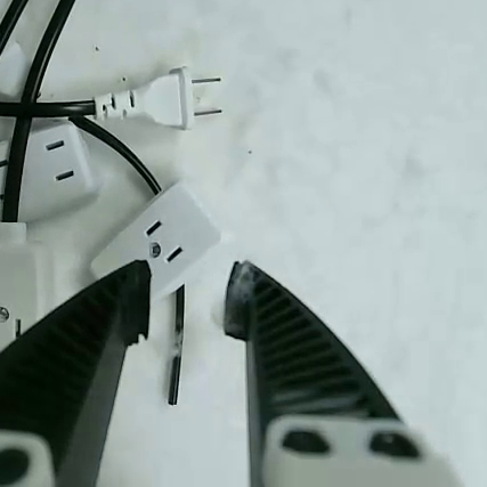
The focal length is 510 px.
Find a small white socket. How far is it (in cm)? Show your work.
Pixel: (155, 235)
Edge pixels: (132, 222), (189, 280)
Apparent span = √((189 - 132)² + (280 - 222)²) = 81 px
Real span ≈ 2.8 cm
Distance from the camera = focal length · real span / apparent span = 510 · 2.8 / 81 = 17.6 cm
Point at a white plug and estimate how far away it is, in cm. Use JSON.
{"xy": [151, 102], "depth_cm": 18.8}
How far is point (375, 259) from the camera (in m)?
0.20
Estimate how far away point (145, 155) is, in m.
0.20
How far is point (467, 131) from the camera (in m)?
0.20
